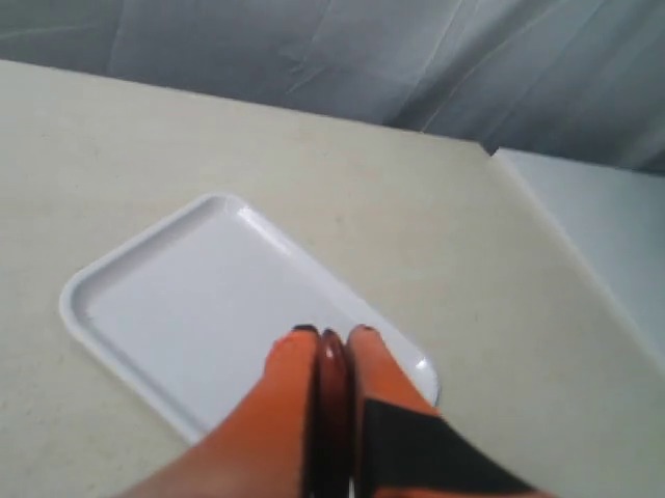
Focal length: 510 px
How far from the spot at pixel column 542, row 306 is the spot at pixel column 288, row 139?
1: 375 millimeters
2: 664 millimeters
1
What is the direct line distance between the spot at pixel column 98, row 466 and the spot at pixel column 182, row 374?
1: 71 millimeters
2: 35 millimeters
1
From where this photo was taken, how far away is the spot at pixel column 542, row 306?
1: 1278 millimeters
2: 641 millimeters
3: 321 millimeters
2
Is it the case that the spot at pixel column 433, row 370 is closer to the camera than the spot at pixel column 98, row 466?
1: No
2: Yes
1
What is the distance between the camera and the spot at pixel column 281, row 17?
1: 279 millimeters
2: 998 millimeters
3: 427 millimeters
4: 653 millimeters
4
